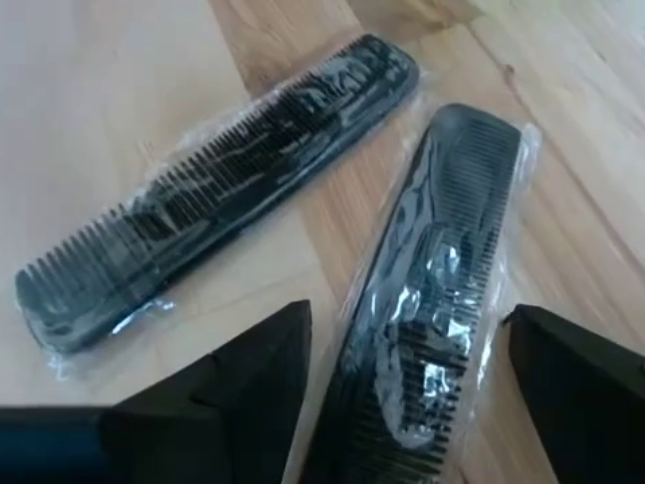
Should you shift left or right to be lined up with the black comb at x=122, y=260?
Left
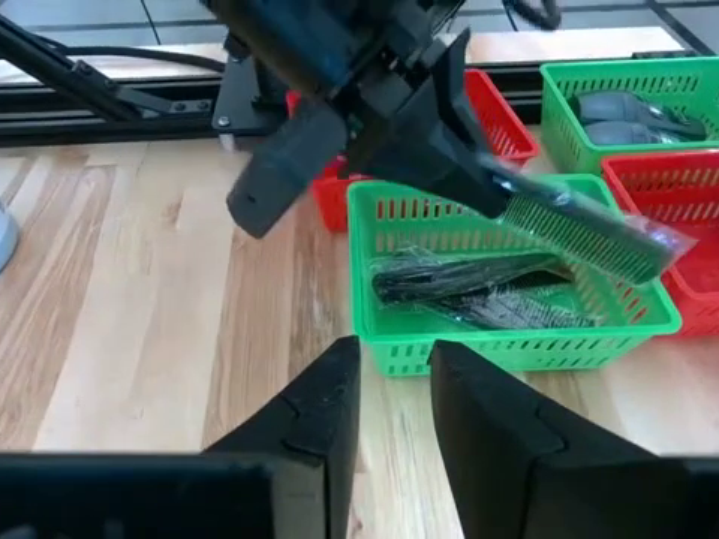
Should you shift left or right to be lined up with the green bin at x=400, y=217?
Right
